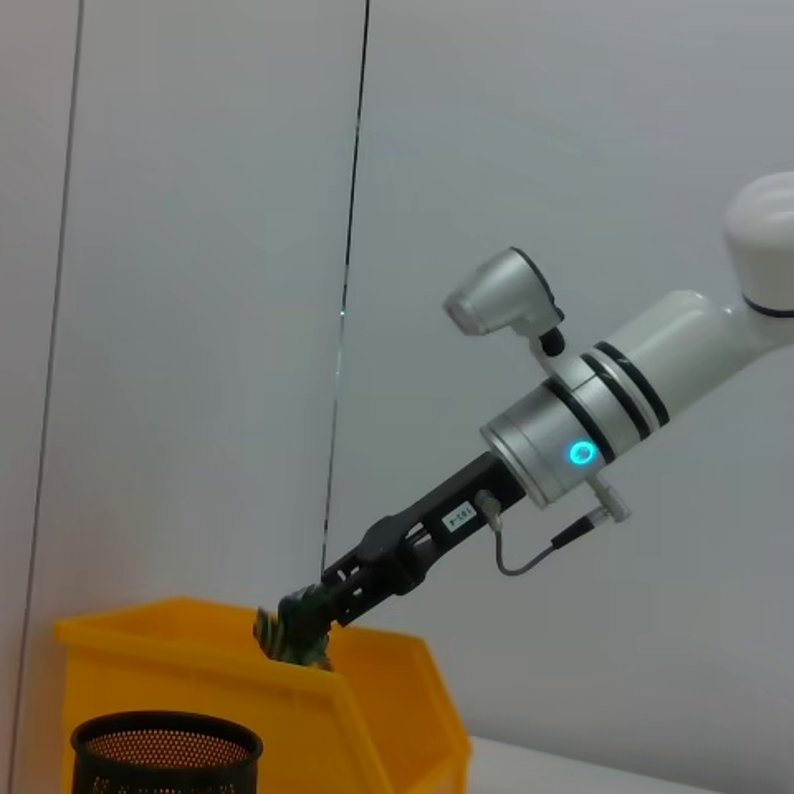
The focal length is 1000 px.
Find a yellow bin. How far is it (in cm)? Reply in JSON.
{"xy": [358, 751], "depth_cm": 50.6}
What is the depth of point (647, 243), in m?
0.87
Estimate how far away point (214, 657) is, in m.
0.54
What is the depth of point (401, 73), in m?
0.98
